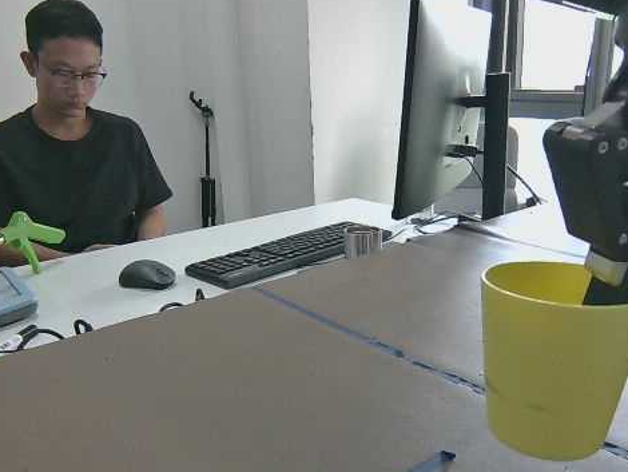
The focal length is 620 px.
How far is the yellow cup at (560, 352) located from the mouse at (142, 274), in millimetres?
911 millimetres or so.
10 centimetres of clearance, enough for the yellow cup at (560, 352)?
Yes.
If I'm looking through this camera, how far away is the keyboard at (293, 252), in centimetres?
Somewhere near 120.4 centimetres.
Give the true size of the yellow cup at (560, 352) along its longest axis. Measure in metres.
I'd guess 0.104 metres.
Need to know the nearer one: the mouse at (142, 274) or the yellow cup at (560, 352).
That's the yellow cup.
